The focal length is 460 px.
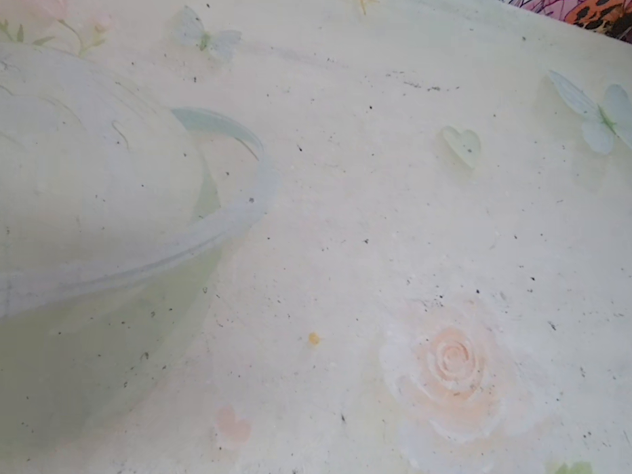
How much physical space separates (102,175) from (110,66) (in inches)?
2.69

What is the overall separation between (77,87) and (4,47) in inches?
1.62

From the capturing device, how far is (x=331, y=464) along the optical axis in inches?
8.36

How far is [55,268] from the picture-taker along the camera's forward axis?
0.636 ft

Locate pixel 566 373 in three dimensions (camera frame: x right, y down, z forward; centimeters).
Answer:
(15.4, 8.1, 30.2)

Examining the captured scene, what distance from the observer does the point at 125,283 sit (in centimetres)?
20.5

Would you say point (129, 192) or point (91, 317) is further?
point (129, 192)

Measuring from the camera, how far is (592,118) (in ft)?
1.47

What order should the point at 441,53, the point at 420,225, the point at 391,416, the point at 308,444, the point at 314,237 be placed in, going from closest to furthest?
the point at 308,444, the point at 391,416, the point at 314,237, the point at 420,225, the point at 441,53

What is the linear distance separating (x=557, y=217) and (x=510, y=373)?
0.14 metres

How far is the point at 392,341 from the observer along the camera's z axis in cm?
25.6

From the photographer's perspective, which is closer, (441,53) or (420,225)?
(420,225)

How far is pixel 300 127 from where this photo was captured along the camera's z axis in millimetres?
295

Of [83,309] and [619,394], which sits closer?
[83,309]

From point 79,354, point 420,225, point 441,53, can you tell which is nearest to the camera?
point 79,354

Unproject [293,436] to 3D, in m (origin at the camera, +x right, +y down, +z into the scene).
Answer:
(-0.012, 0.088, 0.210)

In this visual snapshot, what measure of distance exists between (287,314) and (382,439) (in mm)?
75

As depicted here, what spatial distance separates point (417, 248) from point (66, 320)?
0.20 m

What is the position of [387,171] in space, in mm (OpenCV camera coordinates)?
(45, -39, 311)

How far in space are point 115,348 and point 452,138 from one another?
271 mm

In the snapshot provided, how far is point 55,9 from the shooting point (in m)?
0.25

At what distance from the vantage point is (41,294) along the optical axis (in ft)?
0.61

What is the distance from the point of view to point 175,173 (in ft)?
0.79
